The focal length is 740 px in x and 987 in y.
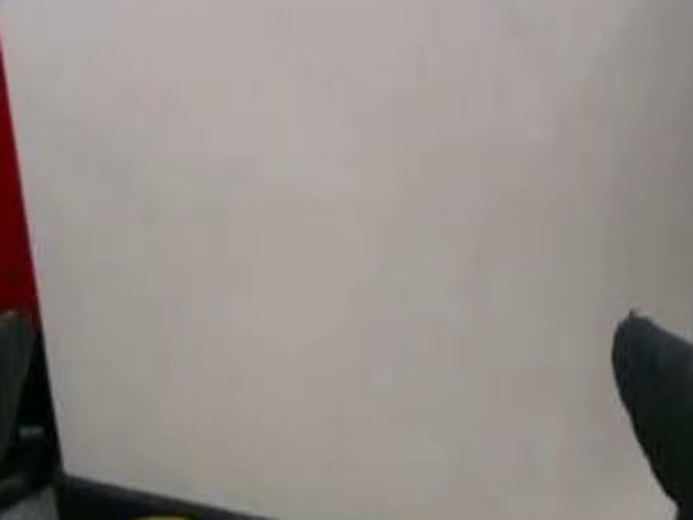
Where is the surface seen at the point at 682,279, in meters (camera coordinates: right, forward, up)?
(0.202, 0.472, -0.010)

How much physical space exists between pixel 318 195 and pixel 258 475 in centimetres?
19.3

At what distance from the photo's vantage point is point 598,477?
526 mm

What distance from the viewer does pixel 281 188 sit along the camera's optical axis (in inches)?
19.72

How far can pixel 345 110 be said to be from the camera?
475mm

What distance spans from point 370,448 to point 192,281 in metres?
0.163

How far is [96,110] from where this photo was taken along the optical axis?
0.509 meters

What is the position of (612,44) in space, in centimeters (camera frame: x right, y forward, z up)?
(14.5, 43.5, 8.8)

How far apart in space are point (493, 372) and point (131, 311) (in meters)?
0.271

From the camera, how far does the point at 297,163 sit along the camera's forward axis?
493 mm

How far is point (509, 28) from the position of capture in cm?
44.3

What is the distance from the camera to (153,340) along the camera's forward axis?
0.562 meters

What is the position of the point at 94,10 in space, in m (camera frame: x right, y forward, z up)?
(-0.168, 0.485, 0.124)

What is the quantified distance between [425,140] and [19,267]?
0.448 meters

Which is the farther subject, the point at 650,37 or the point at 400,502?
the point at 400,502

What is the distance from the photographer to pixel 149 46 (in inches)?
19.12

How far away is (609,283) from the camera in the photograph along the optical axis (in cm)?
48.0

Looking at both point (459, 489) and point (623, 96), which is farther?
point (459, 489)

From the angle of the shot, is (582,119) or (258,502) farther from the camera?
(258,502)

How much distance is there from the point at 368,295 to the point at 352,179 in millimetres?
64

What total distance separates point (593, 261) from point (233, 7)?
0.252 m
